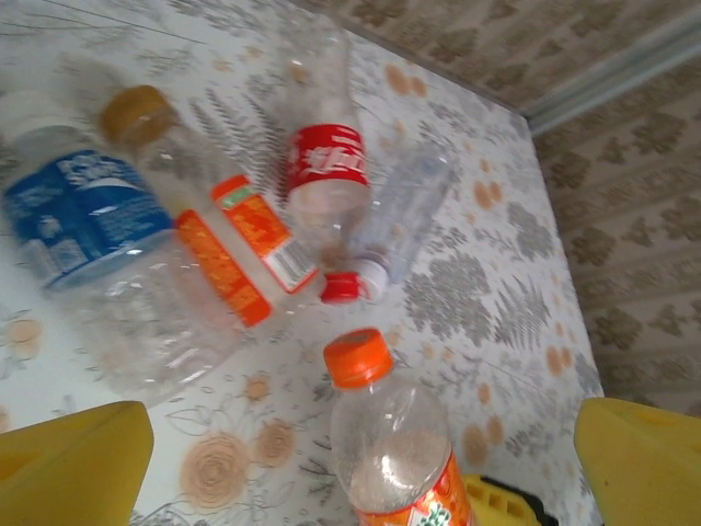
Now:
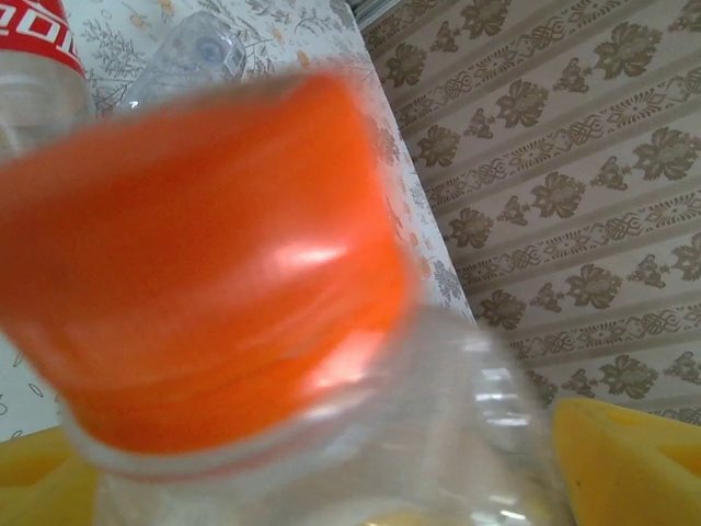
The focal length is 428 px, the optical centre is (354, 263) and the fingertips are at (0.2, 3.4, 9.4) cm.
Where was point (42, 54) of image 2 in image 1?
[356, 180]
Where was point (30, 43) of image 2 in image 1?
[353, 174]
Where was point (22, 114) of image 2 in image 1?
[342, 206]
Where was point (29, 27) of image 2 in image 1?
[354, 165]
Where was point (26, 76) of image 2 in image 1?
[346, 190]
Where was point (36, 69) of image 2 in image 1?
[352, 188]
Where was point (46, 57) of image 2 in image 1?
[358, 182]
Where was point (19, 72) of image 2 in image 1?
[343, 189]
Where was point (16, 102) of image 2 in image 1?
[339, 202]
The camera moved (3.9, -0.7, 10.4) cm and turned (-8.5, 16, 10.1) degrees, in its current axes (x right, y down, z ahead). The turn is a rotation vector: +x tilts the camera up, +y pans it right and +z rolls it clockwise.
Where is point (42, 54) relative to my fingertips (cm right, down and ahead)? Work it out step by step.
Same point in image 1: (356, 180)
Lens distortion: small
Without the rotation = (356, 180) rotated by (8.5, -16, -10.1) degrees = (209, 118)
Parallax in x = 209 − 42 = 167 px
Pixels from centre = 209 − 354 = -145 px
Depth = (focal length × move right − pixels from centre × move ahead) / parallax = (428 × 3.9 − (-145) × 10.4) / 167 = (1669.2 − (-1508)) / 167 = 3177.2 / 167 = 19.0 cm
Right of the camera ≈ -14.0 cm
Down from the camera ≈ -9.4 cm
From the fingertips = (right, down, depth) − fingertips = (-14.0, -9.4, 19.0) − (0.2, 3.4, 9.4) = (-14.2, -12.8, 9.6) cm
Would the fingertips close on that exact spot? no
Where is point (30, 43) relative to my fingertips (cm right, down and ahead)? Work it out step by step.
Same point in image 1: (353, 174)
Lens distortion: small
Without the rotation = (353, 174) rotated by (8.5, -16, -10.1) degrees = (204, 112)
Parallax in x = 204 − 30 = 174 px
Pixels from centre = 204 − 354 = -150 px
Depth = (focal length × move right − pixels from centre × move ahead) / parallax = (428 × 3.9 − (-150) × 10.4) / 174 = (1669.2 − (-1560)) / 174 = 3229.2 / 174 = 18.6 cm
Right of the camera ≈ -14.3 cm
Down from the camera ≈ -9.7 cm
From the fingertips = (right, down, depth) − fingertips = (-14.3, -9.7, 18.6) − (0.2, 3.4, 9.4) = (-14.5, -13.1, 9.2) cm
Would the fingertips close on that exact spot? no
